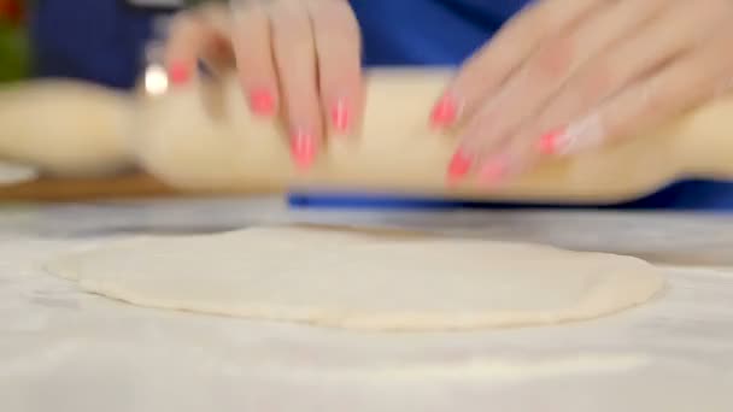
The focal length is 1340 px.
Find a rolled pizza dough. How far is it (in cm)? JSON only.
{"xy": [365, 280], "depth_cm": 50.1}
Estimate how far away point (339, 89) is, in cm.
56.1
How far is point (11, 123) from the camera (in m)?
0.615
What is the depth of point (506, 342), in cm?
45.4
